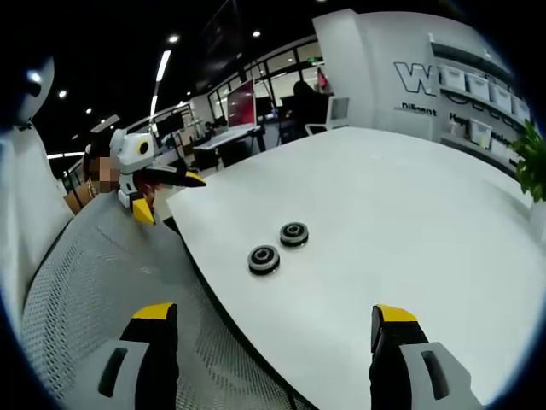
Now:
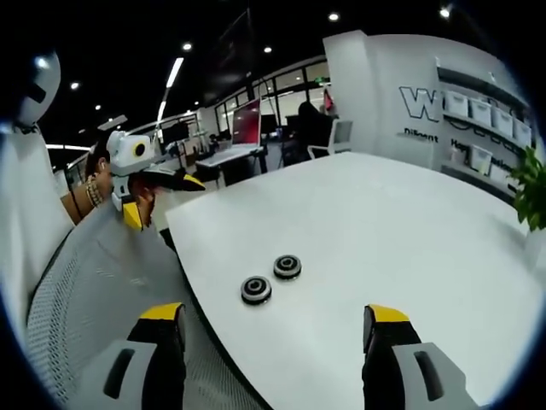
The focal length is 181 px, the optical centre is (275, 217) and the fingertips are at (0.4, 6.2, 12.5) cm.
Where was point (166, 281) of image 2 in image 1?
[173, 265]
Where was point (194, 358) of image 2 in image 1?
[203, 337]
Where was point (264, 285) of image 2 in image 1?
[271, 254]
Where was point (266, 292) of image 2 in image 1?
[274, 260]
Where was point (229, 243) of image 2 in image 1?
[232, 219]
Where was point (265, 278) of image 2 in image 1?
[272, 247]
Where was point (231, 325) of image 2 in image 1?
[239, 299]
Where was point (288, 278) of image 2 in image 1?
[296, 244]
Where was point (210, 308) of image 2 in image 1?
[217, 286]
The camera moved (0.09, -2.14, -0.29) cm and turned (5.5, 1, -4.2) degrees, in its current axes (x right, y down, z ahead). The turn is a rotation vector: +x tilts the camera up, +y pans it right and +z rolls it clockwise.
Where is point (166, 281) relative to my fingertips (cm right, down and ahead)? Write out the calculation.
In image 1: (173, 265)
Lens distortion: too large to triangulate
Estimated depth ≈ 26.2 cm
Right of the camera ≈ -19.0 cm
Down from the camera ≈ 11.3 cm
From the fingertips = (right, down, depth) - fingertips = (-19.0, 11.3, 26.2) - (0.4, 6.2, 12.5) = (-19.4, 5.1, 13.7) cm
Between the fingers? no
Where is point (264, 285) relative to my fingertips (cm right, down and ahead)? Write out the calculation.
In image 1: (271, 254)
Lens distortion: too large to triangulate
Estimated depth ≈ 23.3 cm
Right of the camera ≈ -1.5 cm
Down from the camera ≈ 9.3 cm
From the fingertips = (right, down, depth) - fingertips = (-1.5, 9.3, 23.3) - (0.4, 6.2, 12.5) = (-1.9, 3.1, 10.8) cm
Between the fingers? no
